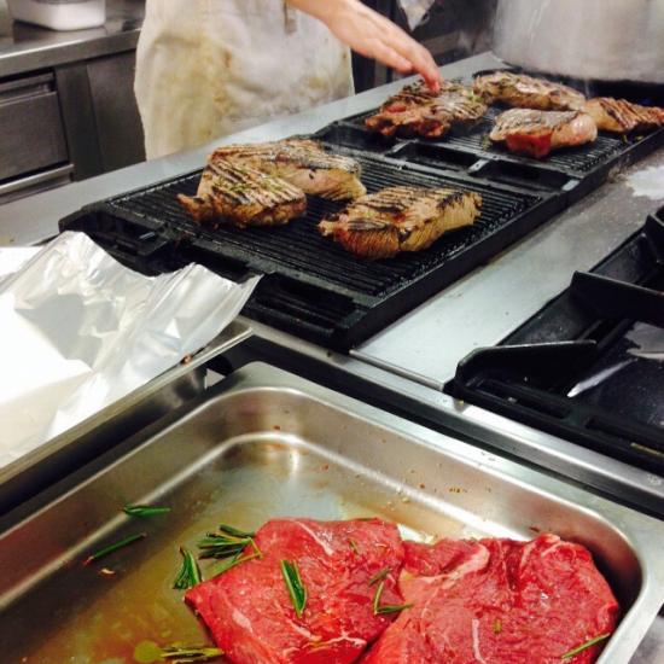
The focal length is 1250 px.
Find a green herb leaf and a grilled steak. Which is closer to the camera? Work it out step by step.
Green herb leaf: pixel (226, 542), depth ≈ 87.8 cm
Grilled steak: pixel (400, 220), depth ≈ 112.5 cm
Depths: 87.8 < 112.5
Closer to the camera: green herb leaf
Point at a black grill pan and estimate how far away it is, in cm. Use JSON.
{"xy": [310, 258], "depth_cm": 111.9}
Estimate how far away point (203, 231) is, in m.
1.169
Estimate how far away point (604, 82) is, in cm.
161.2
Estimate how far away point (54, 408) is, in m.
0.901
